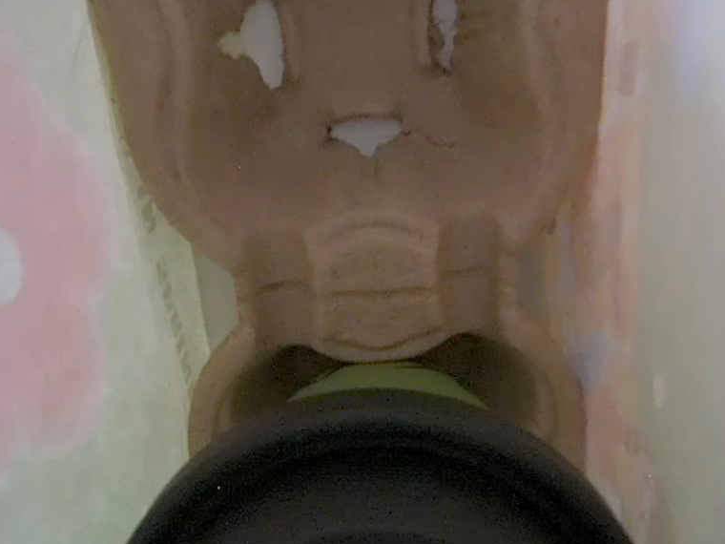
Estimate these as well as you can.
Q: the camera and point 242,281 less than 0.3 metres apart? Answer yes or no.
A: yes
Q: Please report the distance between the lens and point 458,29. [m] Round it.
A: 0.16 metres
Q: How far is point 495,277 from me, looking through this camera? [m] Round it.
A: 0.14 metres
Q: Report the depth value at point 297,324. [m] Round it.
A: 0.15 metres
